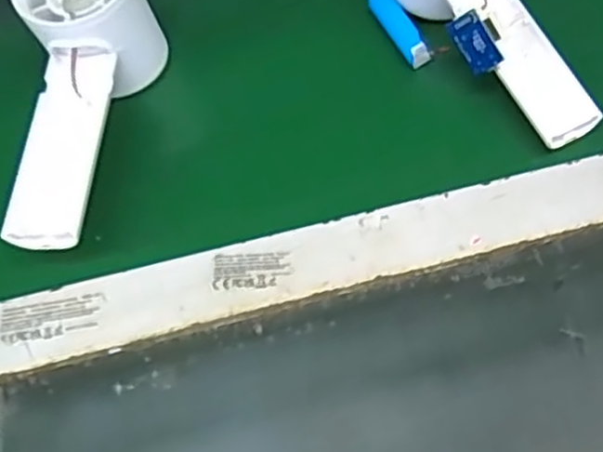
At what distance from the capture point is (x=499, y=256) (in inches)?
12.48

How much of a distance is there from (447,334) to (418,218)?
0.209 ft

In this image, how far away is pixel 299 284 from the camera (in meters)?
0.332

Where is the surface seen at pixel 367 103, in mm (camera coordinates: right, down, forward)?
(134, -231, 1377)

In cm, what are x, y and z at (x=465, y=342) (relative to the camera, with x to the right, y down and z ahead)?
(7.2, 5.1, 29.6)

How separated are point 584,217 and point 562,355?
0.237 feet

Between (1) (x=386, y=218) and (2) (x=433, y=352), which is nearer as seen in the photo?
(2) (x=433, y=352)

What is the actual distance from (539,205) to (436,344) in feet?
0.288

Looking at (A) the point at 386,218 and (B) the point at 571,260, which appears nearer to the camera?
(B) the point at 571,260

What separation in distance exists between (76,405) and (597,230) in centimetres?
24.9

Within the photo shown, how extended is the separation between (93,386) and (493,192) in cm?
20.4

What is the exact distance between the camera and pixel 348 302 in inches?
12.59

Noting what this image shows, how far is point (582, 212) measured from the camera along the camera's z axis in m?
0.318

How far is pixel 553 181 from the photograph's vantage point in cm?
32.8

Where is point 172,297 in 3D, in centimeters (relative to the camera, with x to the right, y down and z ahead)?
(-5.8, 3.5, 34.2)

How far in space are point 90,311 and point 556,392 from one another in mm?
217

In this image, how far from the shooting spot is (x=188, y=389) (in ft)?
1.042

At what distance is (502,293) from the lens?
30.6 centimetres

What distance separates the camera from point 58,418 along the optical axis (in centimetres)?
32.5

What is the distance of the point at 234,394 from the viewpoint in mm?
310
